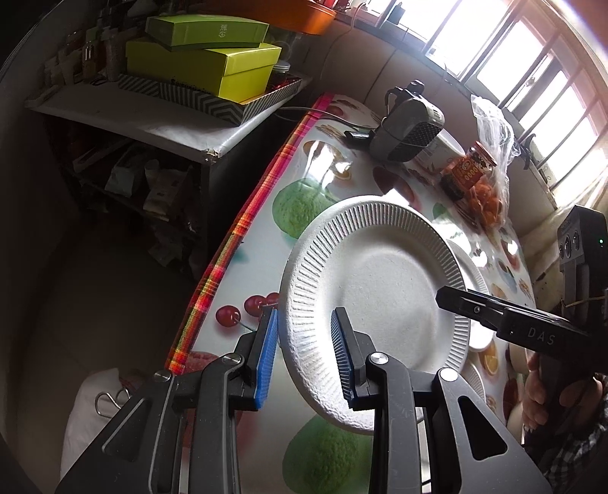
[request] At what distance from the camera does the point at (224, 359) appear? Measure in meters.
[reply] 0.078 m
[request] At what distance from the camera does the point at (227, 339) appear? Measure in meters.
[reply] 0.162 m
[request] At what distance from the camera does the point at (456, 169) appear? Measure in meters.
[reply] 0.387 m
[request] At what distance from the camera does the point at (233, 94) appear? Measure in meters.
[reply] 0.284 m
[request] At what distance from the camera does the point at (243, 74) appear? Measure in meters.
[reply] 0.266 m
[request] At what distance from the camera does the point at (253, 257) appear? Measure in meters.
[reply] 0.202 m
